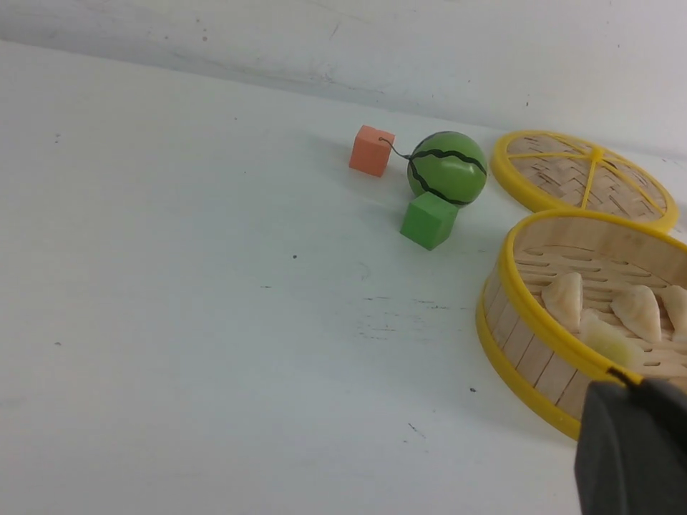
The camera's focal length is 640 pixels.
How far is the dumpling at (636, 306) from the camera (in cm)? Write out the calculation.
Actual size ≈ 4.3 cm
Opposite edges: (623, 292), (661, 333)
Size in pixels = sqrt((661 - 623)^2 + (333 - 292)^2) = 56 px
Depth = focal length * actual size / size in pixels = 640 * 4.3 / 56 = 49.1 cm
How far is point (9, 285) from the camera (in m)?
0.430
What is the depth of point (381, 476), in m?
0.380
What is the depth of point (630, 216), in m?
0.684
